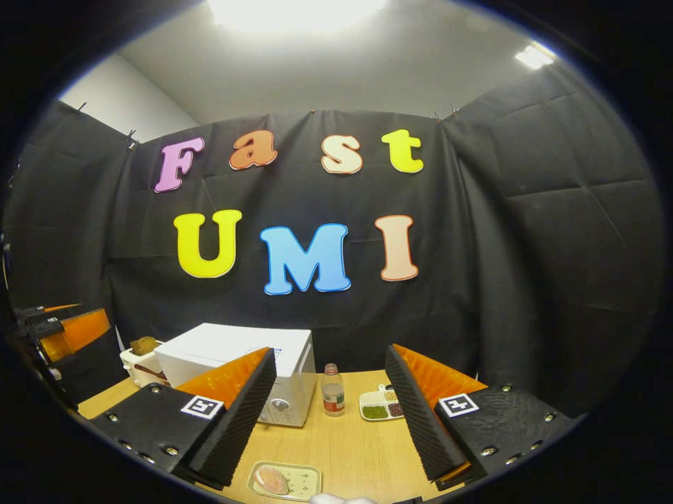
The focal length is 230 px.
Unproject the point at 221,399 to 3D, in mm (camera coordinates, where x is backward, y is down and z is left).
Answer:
(-71, 77, 52)

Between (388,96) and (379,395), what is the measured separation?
2.279 metres

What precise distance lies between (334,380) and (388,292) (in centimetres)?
47.5

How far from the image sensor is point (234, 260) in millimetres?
815

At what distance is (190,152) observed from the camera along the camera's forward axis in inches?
31.45

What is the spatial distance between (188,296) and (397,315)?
2.910ft

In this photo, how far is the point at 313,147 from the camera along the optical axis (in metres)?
0.878

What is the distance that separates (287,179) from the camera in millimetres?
858

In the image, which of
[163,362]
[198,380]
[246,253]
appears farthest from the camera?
[246,253]

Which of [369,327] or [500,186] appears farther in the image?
[369,327]

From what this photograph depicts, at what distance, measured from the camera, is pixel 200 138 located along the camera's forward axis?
0.809 m

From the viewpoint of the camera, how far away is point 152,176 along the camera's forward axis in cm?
76.4

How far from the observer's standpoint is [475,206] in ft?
2.495

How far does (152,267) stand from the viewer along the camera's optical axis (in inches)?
29.88

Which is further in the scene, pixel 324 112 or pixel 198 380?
pixel 324 112

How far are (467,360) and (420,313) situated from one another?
384 millimetres

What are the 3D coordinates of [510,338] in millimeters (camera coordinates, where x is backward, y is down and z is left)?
(-524, 322, -590)

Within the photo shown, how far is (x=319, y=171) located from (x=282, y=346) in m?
0.754

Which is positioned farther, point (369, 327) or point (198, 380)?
point (369, 327)

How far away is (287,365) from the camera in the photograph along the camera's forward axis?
0.438 m

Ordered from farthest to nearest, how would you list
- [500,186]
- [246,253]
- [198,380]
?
[246,253] > [500,186] > [198,380]

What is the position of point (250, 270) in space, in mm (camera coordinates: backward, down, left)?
(-824, 81, 335)

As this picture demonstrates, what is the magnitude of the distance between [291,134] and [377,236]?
65.1 centimetres
